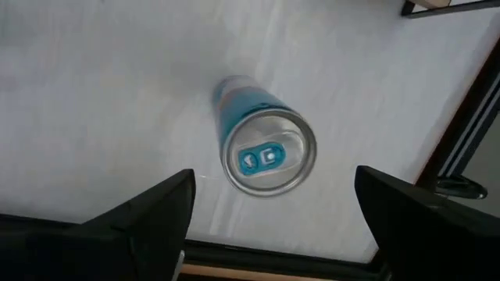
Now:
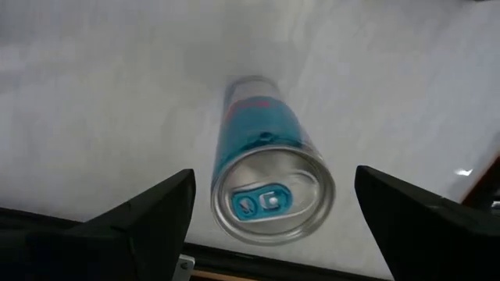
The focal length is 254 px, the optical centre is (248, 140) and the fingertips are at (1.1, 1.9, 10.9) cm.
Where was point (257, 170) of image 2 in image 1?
[258, 130]
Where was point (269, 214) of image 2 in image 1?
[268, 168]
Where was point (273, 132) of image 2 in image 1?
[267, 102]
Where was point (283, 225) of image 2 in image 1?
[278, 179]
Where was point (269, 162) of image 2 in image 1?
[267, 124]
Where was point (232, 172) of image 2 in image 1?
[238, 133]
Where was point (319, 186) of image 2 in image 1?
[305, 143]
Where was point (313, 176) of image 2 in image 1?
[300, 135]
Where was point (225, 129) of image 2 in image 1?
[222, 112]
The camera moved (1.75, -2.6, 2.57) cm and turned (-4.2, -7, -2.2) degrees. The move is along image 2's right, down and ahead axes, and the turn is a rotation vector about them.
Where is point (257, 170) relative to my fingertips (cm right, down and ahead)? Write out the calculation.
Same point in image 1: (258, 130)
Lens distortion: small
With the camera's turn undone = (258, 130) rotated by (4.2, 7, 2.2) degrees = (290, 112)
Parallax in y = 112 − 170 = -58 px
Pixels from centre = 112 − 140 = -28 px
Depth = (focal length × move down − pixels from centre × move ahead) ÷ parallax = (254 × (-2.6) − (-28) × 2.57) ÷ (-58) = (-660.4 − (-71.96)) ÷ (-58) = -588.44 ÷ (-58) = 10.1 cm
Right of the camera = (x − centre x) × depth ÷ focal length = (257 − 248) × 10.1 ÷ 254 = 0.4 cm
Down from the camera = (y − centre y) × depth ÷ focal length = (170 − 140) × 10.1 ÷ 254 = 1.2 cm
From the fingertips = (right, down, depth) − fingertips = (0.4, 1.2, 10.1) − (1.1, 1.9, 10.9) = (-0.7, -0.7, -0.8) cm
Would the fingertips close on that exact spot? yes
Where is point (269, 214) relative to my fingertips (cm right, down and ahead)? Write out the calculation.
Same point in image 1: (268, 168)
Lens distortion: small
With the camera's turn undone = (268, 168) rotated by (4.2, 7, 2.2) degrees = (299, 151)
Parallax in y = 151 − 214 = -63 px
Pixels from centre = 151 − 140 = 11 px
Depth = (focal length × move down − pixels from centre × move ahead) ÷ parallax = (254 × (-2.6) − 11 × 2.57) ÷ (-63) = (-660.4 − 28.27) ÷ (-63) = -688.67 ÷ (-63) = 10.9 cm
Right of the camera = (x − centre x) × depth ÷ focal length = (269 − 248) × 10.9 ÷ 254 = 0.9 cm
Down from the camera = (y − centre y) × depth ÷ focal length = (214 − 140) × 10.9 ÷ 254 = 3.2 cm
From the fingertips = (right, down, depth) − fingertips = (0.9, 3.2, 10.9) − (1.1, 1.9, 10.9) = (-0.2, 1.3, 0.0) cm
Would the fingertips close on that exact spot? maybe
